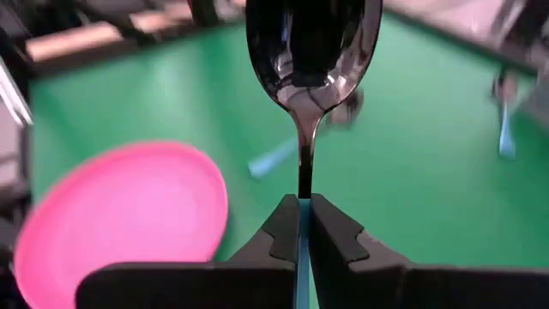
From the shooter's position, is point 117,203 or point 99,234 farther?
point 117,203

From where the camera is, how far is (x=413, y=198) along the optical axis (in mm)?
307

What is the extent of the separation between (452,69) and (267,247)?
53.5 centimetres

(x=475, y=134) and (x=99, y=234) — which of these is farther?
(x=475, y=134)

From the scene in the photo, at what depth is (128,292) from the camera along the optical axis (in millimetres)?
36

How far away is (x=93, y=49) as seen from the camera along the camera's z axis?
1.793 ft

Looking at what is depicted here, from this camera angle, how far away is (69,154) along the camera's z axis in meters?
0.377

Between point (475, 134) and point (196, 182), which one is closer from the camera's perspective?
point (196, 182)

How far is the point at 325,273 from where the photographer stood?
7.4cm

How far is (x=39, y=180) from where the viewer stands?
0.347 metres

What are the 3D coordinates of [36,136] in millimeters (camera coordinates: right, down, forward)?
(-352, -30, 405)

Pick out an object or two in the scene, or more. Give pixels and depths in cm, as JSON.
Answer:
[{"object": "spoon", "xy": [310, 51], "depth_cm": 9.9}, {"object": "plate", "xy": [121, 218], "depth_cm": 30.0}]

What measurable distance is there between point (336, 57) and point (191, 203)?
25.3 cm

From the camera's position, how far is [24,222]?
1.060 ft

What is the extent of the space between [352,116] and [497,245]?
22.2cm

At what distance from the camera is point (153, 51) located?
55.9cm

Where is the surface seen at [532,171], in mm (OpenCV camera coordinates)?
(301, 18, 323)

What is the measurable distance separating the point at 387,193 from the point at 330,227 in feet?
0.863
